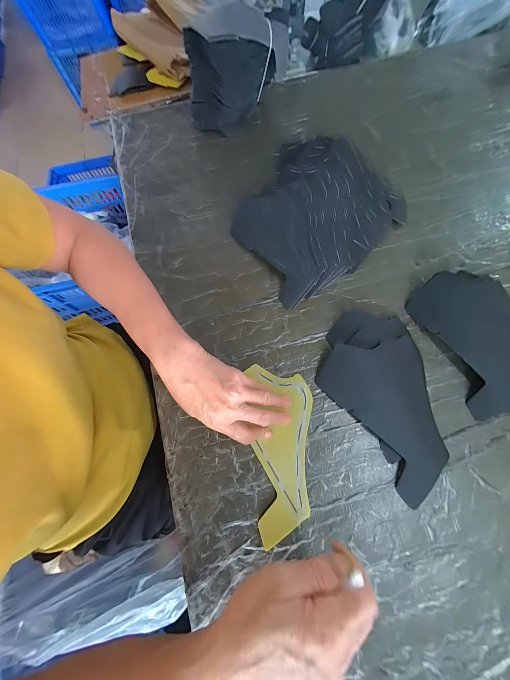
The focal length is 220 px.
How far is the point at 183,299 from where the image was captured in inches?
13.96

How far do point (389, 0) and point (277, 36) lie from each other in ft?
1.161

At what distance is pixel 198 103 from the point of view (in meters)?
0.439

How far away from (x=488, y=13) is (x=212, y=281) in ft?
3.010

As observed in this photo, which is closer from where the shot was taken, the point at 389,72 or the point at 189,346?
the point at 189,346

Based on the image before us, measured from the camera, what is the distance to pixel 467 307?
0.309 meters

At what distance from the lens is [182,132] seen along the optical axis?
1.563ft

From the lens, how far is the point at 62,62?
52.95 inches

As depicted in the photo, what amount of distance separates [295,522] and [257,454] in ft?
0.262

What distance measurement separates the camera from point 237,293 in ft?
1.179

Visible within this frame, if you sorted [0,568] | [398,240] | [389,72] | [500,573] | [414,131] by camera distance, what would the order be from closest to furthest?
[0,568] < [500,573] < [398,240] < [414,131] < [389,72]

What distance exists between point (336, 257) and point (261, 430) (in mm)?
281

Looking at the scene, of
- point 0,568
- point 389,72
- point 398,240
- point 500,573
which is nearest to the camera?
point 0,568

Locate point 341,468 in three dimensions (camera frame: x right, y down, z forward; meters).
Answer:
(0.106, 0.158, 0.275)

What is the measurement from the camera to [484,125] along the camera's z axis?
45.8 centimetres

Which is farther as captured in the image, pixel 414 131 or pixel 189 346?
pixel 414 131

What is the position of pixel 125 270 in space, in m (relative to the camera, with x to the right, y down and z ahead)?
(-0.153, -0.082, 0.265)

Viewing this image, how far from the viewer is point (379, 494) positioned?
0.869ft

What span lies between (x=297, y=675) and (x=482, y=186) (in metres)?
0.696

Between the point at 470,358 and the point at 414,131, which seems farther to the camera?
the point at 414,131

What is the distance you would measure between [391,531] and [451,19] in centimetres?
109.4

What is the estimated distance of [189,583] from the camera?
0.235 metres

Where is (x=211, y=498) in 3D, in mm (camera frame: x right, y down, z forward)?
(-51, 185, 263)
